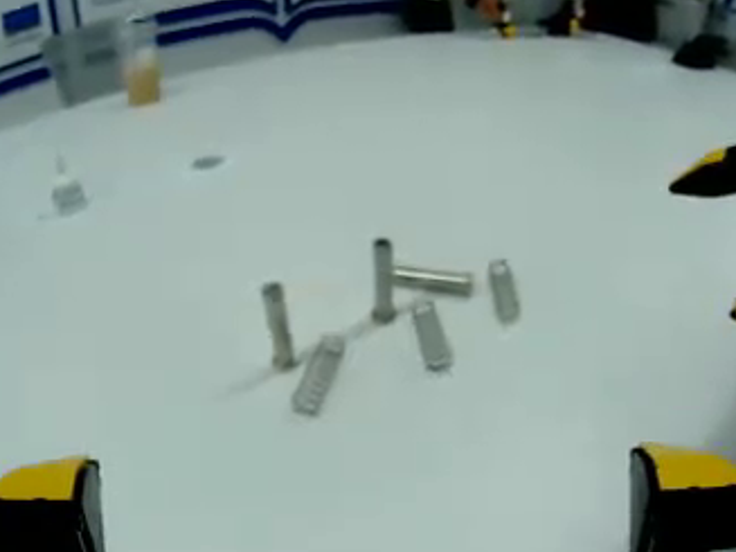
Depth to the point at [75, 111], please. about 82.6 cm
Does the point at [203, 98] appear closer to the camera than the point at [377, 406] in this picture? Reply YES or NO. NO
Taking 40 cm as the threshold, is the point at [460, 420] beyond it from the camera? Reply YES or NO. NO
